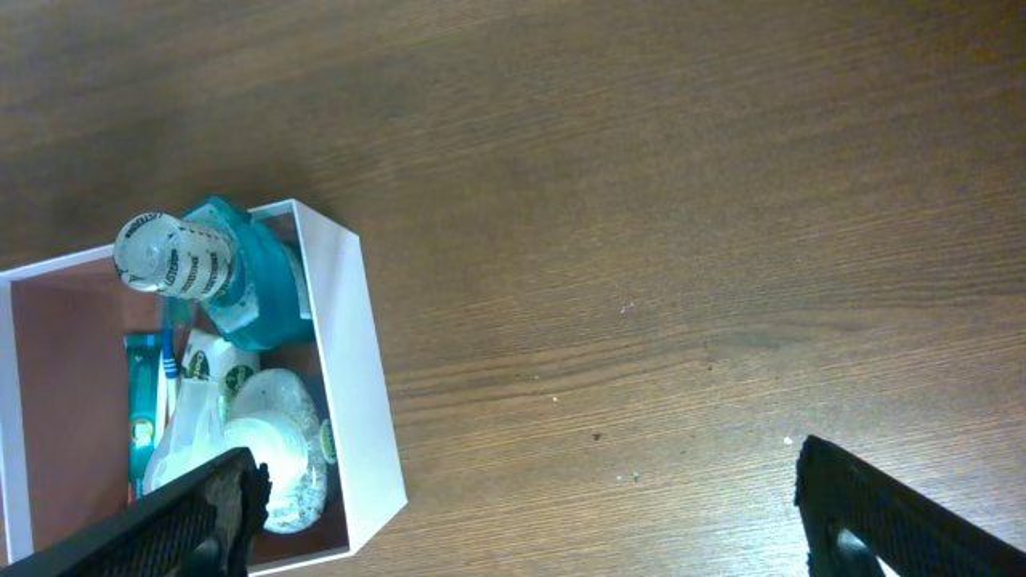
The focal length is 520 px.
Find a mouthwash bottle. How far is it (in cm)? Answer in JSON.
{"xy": [209, 258], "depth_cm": 21.4}
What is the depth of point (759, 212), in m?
0.35
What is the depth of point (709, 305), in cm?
34.5
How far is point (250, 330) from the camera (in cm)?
24.2
